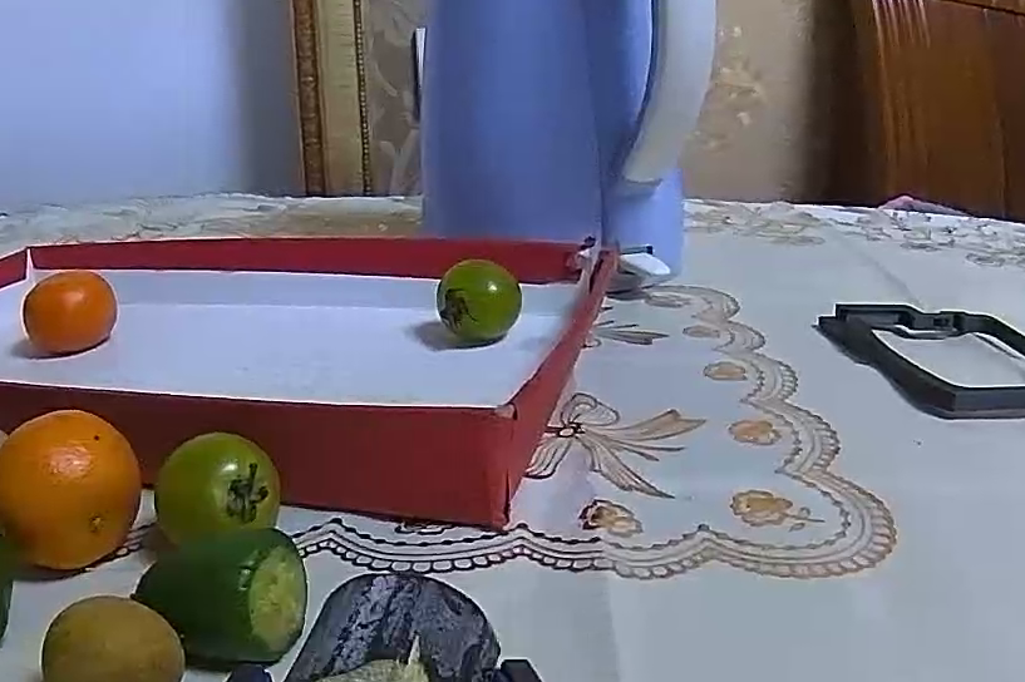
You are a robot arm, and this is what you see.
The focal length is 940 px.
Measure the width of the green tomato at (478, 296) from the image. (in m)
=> 0.035 m
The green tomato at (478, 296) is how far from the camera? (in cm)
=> 37.5 cm
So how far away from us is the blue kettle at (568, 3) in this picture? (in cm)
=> 41.5 cm
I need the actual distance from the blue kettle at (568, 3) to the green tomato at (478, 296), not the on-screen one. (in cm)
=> 17.1 cm
